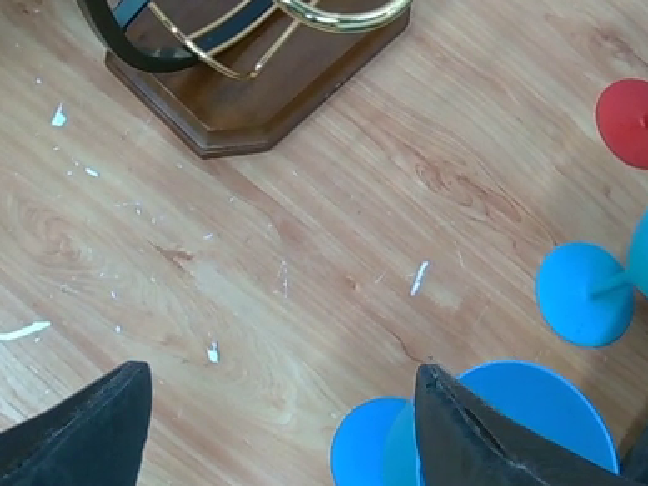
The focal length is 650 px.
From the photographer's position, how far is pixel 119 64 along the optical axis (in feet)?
1.370

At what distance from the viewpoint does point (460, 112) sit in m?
0.474

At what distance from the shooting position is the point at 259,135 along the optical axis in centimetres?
42.0

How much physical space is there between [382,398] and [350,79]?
22.1cm

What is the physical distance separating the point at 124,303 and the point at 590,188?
337 mm

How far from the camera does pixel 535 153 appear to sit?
47.8 cm

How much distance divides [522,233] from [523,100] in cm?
10.4

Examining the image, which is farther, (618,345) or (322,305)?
(618,345)

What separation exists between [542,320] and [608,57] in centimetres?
22.3

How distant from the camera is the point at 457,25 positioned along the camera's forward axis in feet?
1.627

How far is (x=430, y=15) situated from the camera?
0.493 meters

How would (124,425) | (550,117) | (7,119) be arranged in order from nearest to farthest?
1. (124,425)
2. (7,119)
3. (550,117)

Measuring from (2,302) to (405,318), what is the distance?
0.246 metres

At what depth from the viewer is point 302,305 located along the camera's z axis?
0.408 metres

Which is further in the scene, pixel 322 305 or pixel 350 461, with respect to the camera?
pixel 322 305

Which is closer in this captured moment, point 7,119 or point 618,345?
point 7,119

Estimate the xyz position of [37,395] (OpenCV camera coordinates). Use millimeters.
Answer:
(-164, 87, 359)

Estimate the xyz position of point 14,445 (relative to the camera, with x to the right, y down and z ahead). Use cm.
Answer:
(-4.6, 3.0, 9.2)

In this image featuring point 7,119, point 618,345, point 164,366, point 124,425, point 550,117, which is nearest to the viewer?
point 124,425

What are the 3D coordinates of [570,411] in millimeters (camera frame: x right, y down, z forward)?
(99, 68, 258)

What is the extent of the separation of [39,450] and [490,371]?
0.196 m

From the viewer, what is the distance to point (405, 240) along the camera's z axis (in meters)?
0.436

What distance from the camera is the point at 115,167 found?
408 millimetres
